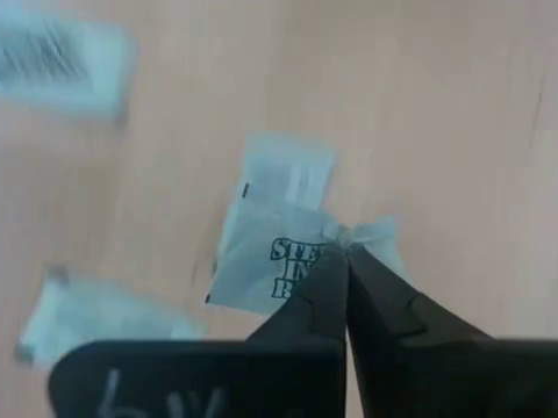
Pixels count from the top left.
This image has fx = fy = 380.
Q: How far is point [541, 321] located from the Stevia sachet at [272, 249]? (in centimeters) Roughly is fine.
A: 12 centimeters
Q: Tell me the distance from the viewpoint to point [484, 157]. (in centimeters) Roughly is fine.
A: 16 centimeters
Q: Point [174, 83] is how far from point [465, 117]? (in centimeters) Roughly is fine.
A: 12 centimeters
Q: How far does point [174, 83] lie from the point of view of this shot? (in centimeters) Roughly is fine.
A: 15 centimeters
